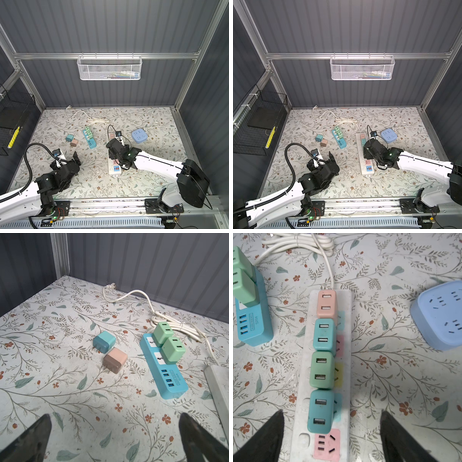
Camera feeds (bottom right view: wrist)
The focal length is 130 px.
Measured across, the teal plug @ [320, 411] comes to 28 mm.
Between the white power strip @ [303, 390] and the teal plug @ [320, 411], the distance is 60 mm.
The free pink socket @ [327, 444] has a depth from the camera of 168 mm.
